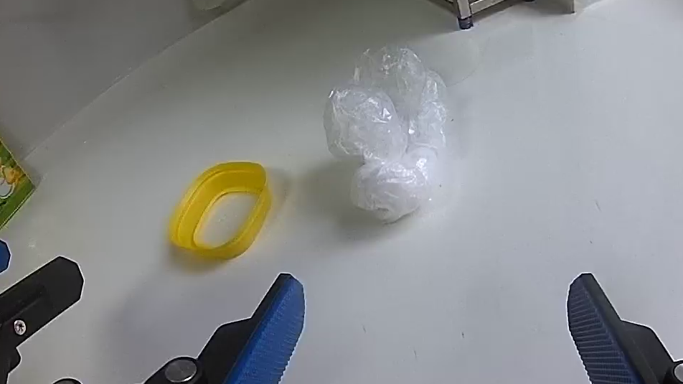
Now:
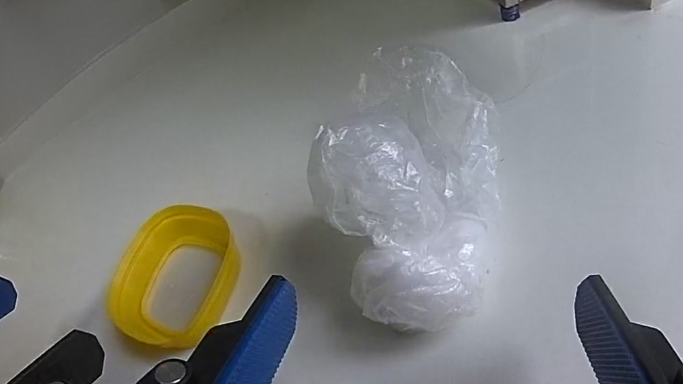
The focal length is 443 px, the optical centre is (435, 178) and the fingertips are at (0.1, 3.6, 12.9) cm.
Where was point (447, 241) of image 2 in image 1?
[409, 158]
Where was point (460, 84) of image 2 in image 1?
[419, 68]
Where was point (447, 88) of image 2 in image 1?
[411, 71]
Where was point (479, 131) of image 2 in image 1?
[431, 95]
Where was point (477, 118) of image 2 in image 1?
[429, 87]
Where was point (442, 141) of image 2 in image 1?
[408, 105]
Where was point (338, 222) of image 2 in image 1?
[343, 148]
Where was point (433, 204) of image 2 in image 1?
[400, 134]
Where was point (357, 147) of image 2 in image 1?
[354, 100]
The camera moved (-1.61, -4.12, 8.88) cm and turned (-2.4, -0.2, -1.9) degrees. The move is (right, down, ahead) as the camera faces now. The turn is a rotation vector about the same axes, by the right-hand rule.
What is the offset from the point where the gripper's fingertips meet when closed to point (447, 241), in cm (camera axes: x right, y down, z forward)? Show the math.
Same point in image 1: (409, 158)
Lens distortion: small
Corrected for the turn = (409, 158) rotated by (2.4, 0.2, 1.9) degrees = (411, 139)
Disparity in y = 139 - 241 = -102 px
Pixels from centre = 139 - 178 = -39 px
Depth = (focal length · move down - pixels from centre · move ahead) / disparity = (443 · (-4.12) - (-39) · 8.88) / (-102) = (-1825.16 - (-346.32)) / (-102) = -1478.84 / (-102) = 14.5 cm
Right of the camera = (x - centre x) · depth / focal length = (447 - 435) · 14.5 / 443 = 0.4 cm
Down from the camera = (y - centre y) · depth / focal length = (241 - 178) · 14.5 / 443 = 2.1 cm
From the fingertips = (right, down, depth) - fingertips = (0.4, 2.1, 14.5) - (0.1, 3.6, 12.9) = (0.3, -1.5, 1.6) cm
Between the fingers? no
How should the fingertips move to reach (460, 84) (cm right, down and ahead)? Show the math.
Same point in image 1: (419, 68)
Lens distortion: small
Corrected for the turn = (419, 68) rotated by (2.4, 0.2, 1.9) degrees = (424, 48)
Disparity in x = 424 - 460 = -36 px
Pixels from centre = 424 - 435 = -11 px
Depth = (focal length · move right - pixels from centre · move ahead) / disparity = (443 · (-1.61) - (-11) · 8.88) / (-36) = (-713.23 - (-97.68)) / (-36) = -615.55 / (-36) = 17.1 cm
Right of the camera = (x - centre x) · depth / focal length = (460 - 435) · 17.1 / 443 = 1.0 cm
Down from the camera = (y - centre y) · depth / focal length = (84 - 178) · 17.1 / 443 = -3.6 cm
From the fingertips = (right, down, depth) - fingertips = (1.0, -3.6, 17.1) - (0.1, 3.6, 12.9) = (0.9, -7.2, 4.2) cm
Between the fingers? no
